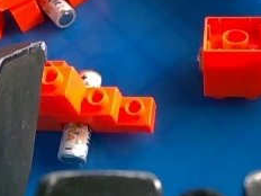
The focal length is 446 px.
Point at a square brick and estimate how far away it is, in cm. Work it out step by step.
Pixel: (233, 58)
Endpoints: (235, 17), (235, 97)
Size in pixels = 97 − 17 = 80 px
True size ≈ 3.7 cm
Distance = focal length × true size / size in pixels = 446 × 3.7 / 80 = 20.6 cm
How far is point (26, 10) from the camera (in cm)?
24.7
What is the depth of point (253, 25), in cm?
20.1
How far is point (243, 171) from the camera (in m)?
0.187
